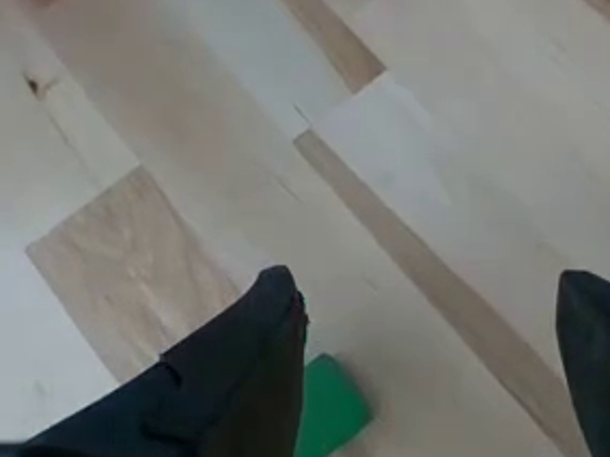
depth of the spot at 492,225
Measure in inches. approx. 8.9 in
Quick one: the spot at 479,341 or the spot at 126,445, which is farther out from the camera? the spot at 479,341
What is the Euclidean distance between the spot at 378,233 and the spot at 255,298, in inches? approx. 5.3 in
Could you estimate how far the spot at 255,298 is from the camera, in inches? approx. 3.8 in
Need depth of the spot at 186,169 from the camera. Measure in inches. approx. 9.4 in
